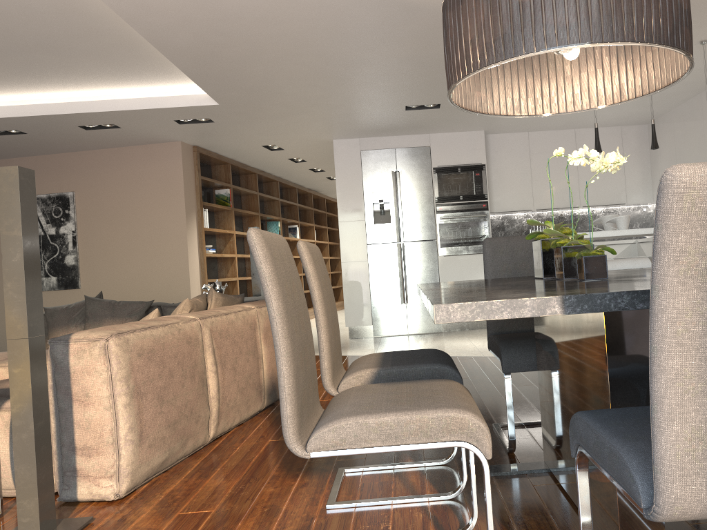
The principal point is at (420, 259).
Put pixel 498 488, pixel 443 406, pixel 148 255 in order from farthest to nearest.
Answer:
pixel 148 255 > pixel 498 488 > pixel 443 406

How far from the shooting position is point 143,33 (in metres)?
4.01

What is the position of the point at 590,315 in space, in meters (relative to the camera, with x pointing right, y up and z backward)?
(0.48, -0.16, -1.71)

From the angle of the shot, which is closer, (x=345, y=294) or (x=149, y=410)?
(x=149, y=410)

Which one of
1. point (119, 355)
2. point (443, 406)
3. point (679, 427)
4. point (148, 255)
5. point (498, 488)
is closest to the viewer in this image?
point (679, 427)

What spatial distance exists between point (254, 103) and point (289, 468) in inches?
161

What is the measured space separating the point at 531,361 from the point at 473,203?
5.19 meters

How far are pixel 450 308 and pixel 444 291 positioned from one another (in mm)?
569

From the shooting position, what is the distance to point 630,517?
158 centimetres

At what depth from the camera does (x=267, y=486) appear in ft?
7.98

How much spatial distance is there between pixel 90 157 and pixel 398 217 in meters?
3.76

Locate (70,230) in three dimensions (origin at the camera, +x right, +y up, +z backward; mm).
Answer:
(-4182, 345, -7267)

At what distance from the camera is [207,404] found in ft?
9.92

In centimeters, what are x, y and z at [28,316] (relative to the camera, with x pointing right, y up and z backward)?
(-132, -19, -204)

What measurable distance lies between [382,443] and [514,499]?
2.91ft

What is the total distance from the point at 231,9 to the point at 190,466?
2.67 metres

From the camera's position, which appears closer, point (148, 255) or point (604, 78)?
point (604, 78)

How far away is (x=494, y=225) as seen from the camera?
8223 millimetres

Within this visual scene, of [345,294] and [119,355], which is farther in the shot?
[345,294]

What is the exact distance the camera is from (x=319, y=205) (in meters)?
12.9

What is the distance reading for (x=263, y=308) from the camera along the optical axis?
3861 mm

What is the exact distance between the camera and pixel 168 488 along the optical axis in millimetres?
2489

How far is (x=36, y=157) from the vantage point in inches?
290
